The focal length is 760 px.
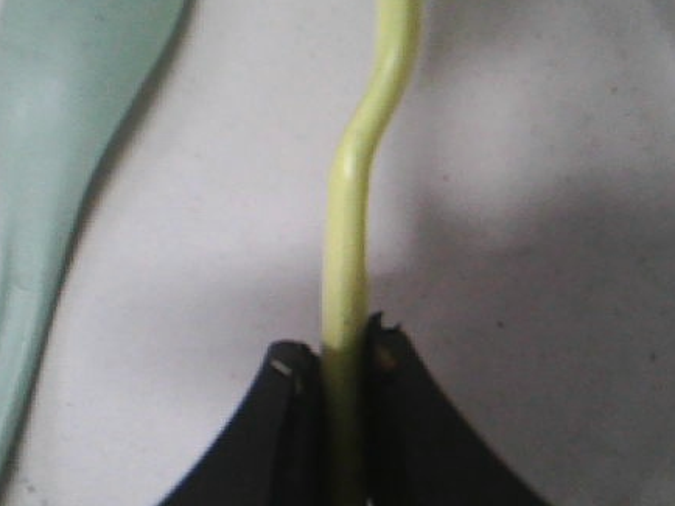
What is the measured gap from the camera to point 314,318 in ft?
0.499

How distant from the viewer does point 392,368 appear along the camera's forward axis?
0.335 ft

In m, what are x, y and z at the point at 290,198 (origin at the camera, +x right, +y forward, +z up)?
(-0.009, 0.150, 0.011)

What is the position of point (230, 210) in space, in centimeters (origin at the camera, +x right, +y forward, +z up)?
(-2.2, 15.4, 0.8)

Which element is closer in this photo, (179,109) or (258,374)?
(258,374)

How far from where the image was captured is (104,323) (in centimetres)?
16.5

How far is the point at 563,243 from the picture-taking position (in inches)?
5.36

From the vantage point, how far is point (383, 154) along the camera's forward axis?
5.69 inches

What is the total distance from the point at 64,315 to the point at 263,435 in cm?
9.6

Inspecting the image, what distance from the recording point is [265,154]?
0.493 ft

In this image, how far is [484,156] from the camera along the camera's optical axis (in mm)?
139

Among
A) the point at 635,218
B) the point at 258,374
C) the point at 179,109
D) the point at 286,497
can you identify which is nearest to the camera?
the point at 286,497

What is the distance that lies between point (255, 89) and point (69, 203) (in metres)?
0.045

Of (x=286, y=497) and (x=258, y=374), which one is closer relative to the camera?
(x=286, y=497)

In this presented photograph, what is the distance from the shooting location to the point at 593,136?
0.134 meters

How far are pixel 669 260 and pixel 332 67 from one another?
0.226 feet

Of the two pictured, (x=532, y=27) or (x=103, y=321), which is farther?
(x=103, y=321)

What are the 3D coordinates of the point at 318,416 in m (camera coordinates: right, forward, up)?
(-0.002, 0.098, -0.020)

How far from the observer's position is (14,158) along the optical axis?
6.14 inches

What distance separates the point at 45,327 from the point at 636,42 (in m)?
0.132

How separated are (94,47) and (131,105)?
0.016 metres

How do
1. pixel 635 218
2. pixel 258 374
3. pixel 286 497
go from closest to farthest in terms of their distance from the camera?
pixel 286 497, pixel 258 374, pixel 635 218
